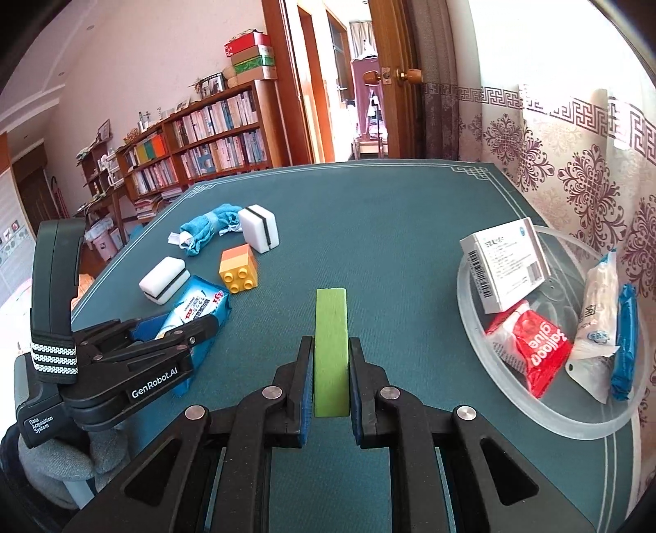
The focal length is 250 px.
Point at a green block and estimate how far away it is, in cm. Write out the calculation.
Location: (331, 397)
Edge pixels: (314, 352), (348, 352)
Span in pixels = 348 - 314 = 34 px
Real span ≈ 1.4 cm
Distance = focal length × real span / span in pixels = 250 × 1.4 / 34 = 10.3 cm
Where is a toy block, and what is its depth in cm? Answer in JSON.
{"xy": [238, 269], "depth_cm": 23.8}
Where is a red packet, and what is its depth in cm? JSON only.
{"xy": [534, 347], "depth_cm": 12.6}
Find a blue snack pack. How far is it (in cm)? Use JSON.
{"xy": [201, 298], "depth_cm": 20.6}
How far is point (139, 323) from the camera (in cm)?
16.5
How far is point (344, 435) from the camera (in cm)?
13.9
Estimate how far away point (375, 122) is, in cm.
254.7
